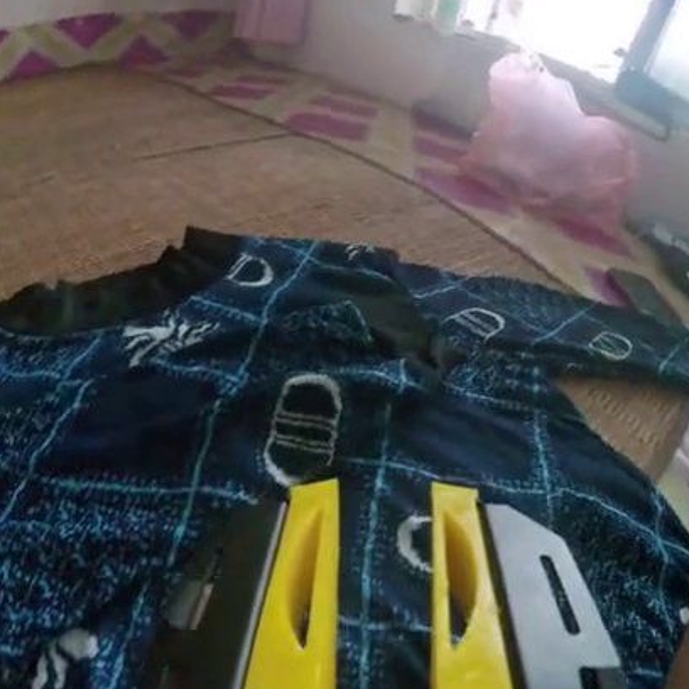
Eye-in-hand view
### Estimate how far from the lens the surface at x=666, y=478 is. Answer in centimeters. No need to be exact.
46cm, roughly.

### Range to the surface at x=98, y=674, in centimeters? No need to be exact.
Depth: 22cm.

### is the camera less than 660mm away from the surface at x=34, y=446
yep

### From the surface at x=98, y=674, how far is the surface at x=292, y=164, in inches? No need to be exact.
~36in

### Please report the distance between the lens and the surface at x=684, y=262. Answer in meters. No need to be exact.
It's roughly 1.09m from the lens.

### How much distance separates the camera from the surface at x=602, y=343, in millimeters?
Its depth is about 605mm.

